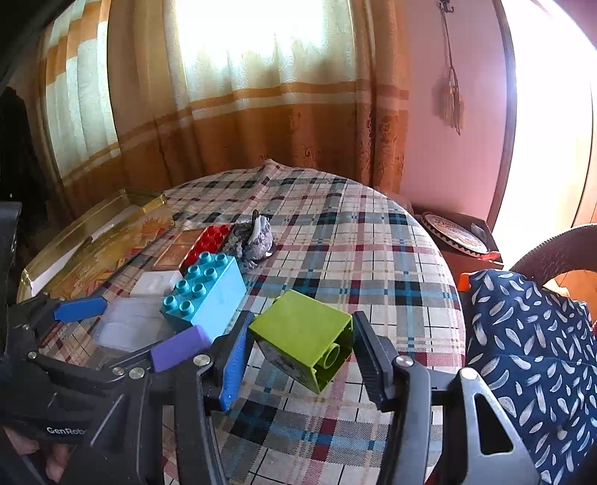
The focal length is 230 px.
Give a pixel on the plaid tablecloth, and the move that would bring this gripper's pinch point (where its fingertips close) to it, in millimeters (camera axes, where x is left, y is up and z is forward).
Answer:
[355,238], offset (-52, 55, 92)

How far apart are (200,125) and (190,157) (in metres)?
0.123

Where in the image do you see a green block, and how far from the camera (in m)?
[302,335], 0.093 m

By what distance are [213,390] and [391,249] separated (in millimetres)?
184

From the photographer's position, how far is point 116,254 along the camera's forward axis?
0.719ft

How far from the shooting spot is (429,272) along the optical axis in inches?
6.68

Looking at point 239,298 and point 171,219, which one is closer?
point 239,298

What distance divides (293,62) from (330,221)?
50.9cm

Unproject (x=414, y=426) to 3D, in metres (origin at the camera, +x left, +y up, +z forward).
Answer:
(-0.030, -0.045, 0.043)

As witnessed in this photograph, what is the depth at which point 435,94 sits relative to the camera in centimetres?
50.0

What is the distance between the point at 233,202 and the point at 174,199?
0.143 meters

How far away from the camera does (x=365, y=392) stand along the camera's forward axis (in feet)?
0.350

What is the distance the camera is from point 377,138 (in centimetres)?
51.6

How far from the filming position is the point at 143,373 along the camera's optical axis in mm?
61

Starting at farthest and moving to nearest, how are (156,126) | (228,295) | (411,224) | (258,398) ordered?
(156,126) → (411,224) → (228,295) → (258,398)

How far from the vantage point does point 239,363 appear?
0.084 m

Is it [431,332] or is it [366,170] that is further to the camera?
[366,170]

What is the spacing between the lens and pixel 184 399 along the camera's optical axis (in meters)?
0.053

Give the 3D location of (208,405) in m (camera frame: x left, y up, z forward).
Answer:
(0.031, -0.049, 0.060)
